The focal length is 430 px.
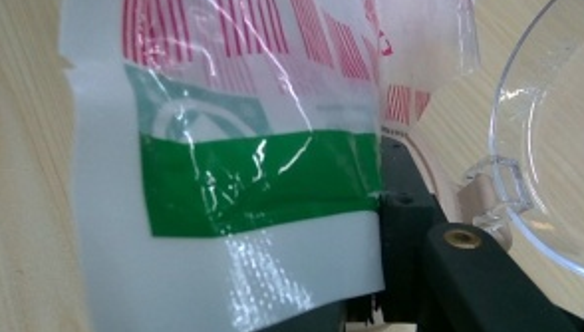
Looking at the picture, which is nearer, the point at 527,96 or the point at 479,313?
the point at 479,313

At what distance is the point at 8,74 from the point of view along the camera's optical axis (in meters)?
0.226

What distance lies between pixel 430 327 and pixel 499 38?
1.117 ft

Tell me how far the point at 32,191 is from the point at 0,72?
0.237 ft

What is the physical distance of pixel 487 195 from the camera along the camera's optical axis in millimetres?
113

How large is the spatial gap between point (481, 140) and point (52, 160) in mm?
248

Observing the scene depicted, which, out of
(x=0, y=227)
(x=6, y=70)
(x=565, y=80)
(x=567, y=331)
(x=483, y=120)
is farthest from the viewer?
(x=483, y=120)

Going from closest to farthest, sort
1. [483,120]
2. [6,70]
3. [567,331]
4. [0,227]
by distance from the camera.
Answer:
1. [567,331]
2. [0,227]
3. [6,70]
4. [483,120]

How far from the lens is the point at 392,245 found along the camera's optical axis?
78 mm

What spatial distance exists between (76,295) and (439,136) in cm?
21.5

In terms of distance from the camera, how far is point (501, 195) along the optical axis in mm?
118

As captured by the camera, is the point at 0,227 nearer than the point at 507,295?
No

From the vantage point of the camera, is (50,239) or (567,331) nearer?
(567,331)

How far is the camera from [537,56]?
0.119m

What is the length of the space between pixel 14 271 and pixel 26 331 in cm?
2.4

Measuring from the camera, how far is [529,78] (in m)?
0.122

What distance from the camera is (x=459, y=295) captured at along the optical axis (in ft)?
0.196

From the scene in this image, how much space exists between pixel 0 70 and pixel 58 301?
125mm

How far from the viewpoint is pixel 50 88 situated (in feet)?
0.744

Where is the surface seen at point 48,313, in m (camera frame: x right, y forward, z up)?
(-0.093, 0.175, -0.056)

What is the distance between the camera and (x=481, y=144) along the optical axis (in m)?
0.277

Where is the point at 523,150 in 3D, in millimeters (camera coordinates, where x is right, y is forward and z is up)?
(68, 122, 5)

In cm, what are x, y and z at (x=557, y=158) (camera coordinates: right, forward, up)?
(17.8, 27.7, 0.5)
